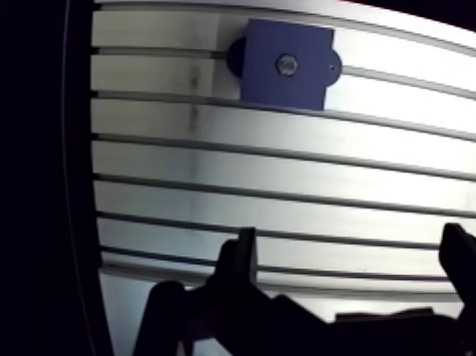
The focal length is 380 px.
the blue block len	11.9 cm
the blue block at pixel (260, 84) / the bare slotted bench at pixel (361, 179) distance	17.5 cm
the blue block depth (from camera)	32.2 cm
